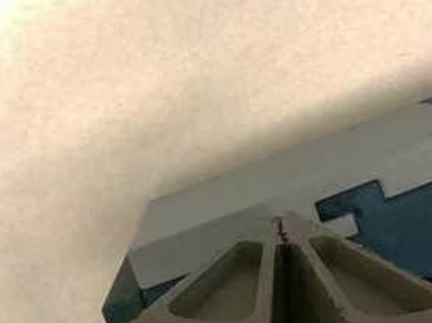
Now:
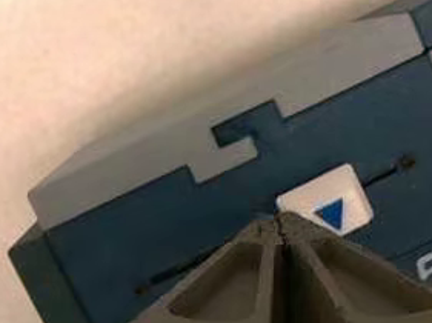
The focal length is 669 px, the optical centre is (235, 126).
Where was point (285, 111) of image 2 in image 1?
[388, 192]
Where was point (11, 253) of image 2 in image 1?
[104, 309]
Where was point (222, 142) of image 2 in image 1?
[324, 217]
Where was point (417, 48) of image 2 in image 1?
out of view
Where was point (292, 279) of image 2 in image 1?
on the gripper
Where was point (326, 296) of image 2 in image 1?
on the gripper
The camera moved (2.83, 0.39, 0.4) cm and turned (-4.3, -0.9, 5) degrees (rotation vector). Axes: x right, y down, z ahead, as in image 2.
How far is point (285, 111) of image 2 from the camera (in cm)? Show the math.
Match in image 1: (388, 192)
Lens distortion: small
Corrected for the turn = (388, 192) rotated by (4.3, 0.9, -5) degrees = (401, 128)
Disparity in x = 401 - 285 = 116 px
Pixels from centre = 401 - 235 = 166 px
Depth = (focal length * move right - pixels from centre * move ahead) / disparity = (669 * 2.83 - 166 * 0.4) / 116 = (1893.27 - 66.4) / 116 = 1826.87 / 116 = 15.7 cm
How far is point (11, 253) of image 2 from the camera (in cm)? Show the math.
Match in image 1: (104, 309)
Lens distortion: small
Corrected for the turn = (104, 309) rotated by (4.3, 0.9, -5) degrees = (131, 266)
Disparity in x = 131 - 11 = 120 px
Pixels from centre = 131 - 235 = -104 px
Depth = (focal length * move right - pixels from centre * move ahead) / disparity = (669 * 2.83 - (-104) * 0.4) / 120 = (1893.27 - (-41.6)) / 120 = 1934.87 / 120 = 16.1 cm
